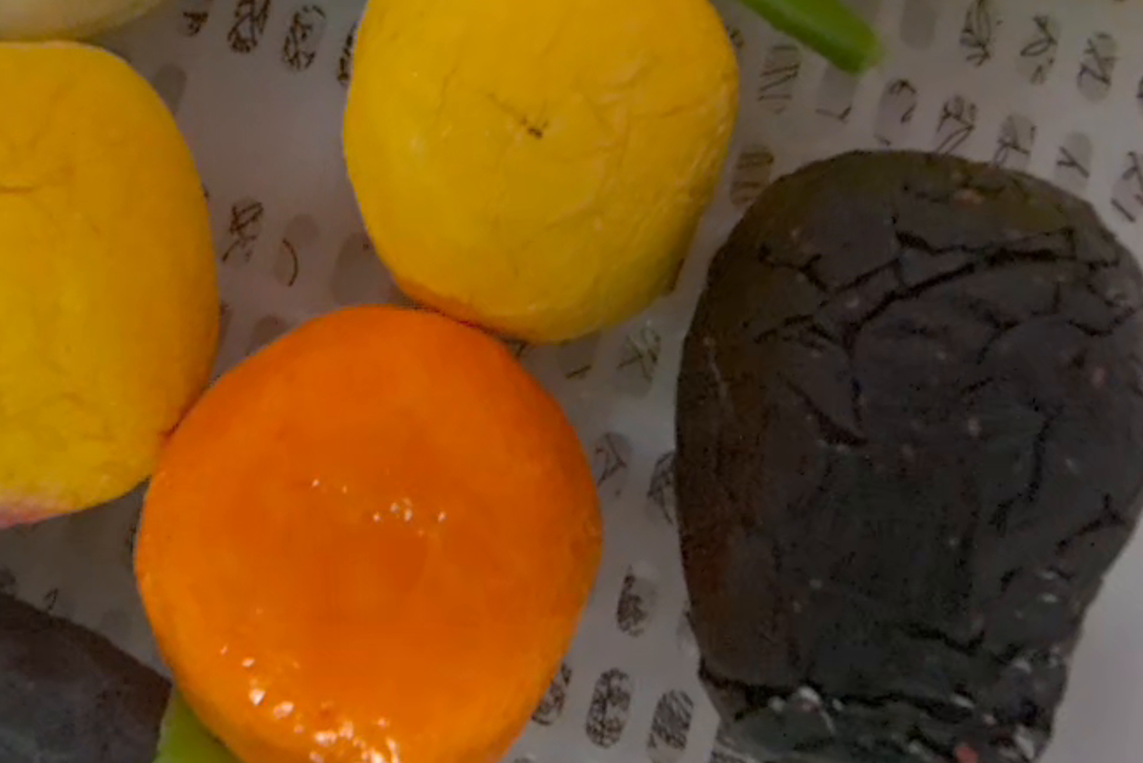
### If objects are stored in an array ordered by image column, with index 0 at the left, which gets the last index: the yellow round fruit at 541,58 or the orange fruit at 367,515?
The yellow round fruit

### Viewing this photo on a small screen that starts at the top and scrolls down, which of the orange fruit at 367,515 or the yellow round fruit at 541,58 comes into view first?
The yellow round fruit

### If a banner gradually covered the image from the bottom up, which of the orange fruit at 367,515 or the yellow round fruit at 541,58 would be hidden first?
The orange fruit

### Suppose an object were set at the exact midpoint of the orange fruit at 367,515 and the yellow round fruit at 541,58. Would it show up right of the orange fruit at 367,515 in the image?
Yes

